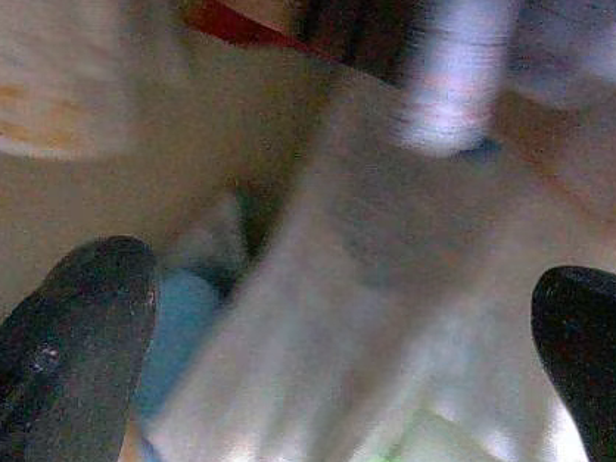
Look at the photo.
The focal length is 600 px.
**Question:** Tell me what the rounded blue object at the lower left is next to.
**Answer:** It is next to the left black gripper finger.

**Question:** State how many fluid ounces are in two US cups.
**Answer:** Two US cups contain 16 US fluid ounces.

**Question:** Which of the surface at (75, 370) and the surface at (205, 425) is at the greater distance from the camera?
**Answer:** The surface at (205, 425)

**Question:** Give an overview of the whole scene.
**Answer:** A blurry close-up shows a jumble of items on a tan surface, seen between two dark gripper fingers. A long pale, greyish item stretches through the middle, with a whitish cylindrical object near the top and something blue at the lower left. Other pale and reddish shapes are partly visible around the edges.

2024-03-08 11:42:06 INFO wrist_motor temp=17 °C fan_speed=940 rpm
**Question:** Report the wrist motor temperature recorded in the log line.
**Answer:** The wrist motor temperature was 17 °C.

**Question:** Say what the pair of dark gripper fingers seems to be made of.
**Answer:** Black rubber or plastic

